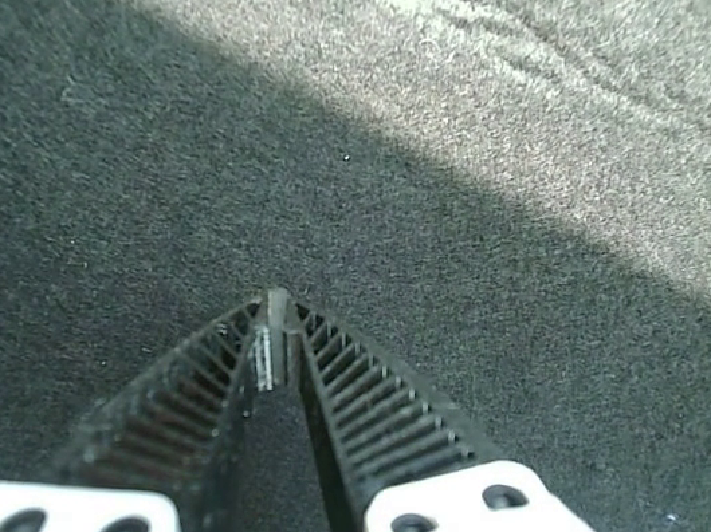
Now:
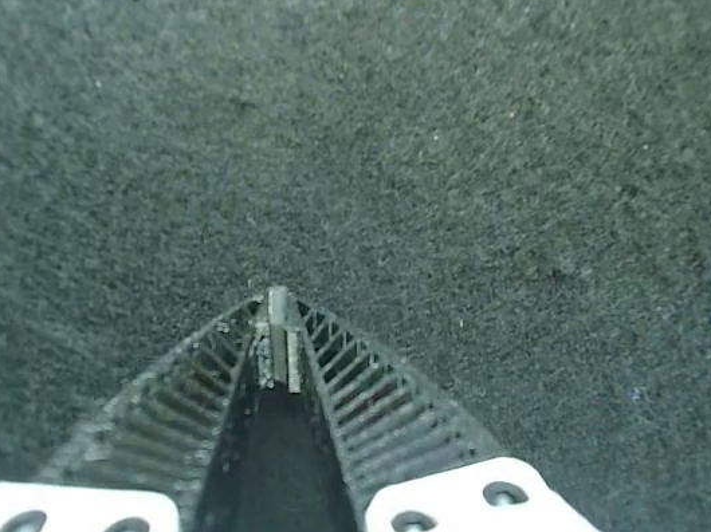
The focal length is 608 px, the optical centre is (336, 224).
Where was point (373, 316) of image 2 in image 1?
hidden
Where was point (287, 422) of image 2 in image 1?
hidden
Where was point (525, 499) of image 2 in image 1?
on the gripper
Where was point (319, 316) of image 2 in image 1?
on the gripper
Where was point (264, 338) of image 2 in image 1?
moved
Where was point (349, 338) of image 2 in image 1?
on the gripper
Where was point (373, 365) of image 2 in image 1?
on the gripper
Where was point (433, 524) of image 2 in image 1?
on the gripper
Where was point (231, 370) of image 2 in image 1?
on the gripper
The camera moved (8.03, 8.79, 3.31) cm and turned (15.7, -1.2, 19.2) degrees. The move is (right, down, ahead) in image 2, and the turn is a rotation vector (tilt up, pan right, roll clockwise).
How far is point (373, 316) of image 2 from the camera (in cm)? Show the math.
Match in image 1: hidden, so can't triangulate
Depth by eye ≈ 13.9 cm
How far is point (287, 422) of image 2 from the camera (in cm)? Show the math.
Match in image 1: hidden, so can't triangulate
Depth by eye ≈ 13.2 cm
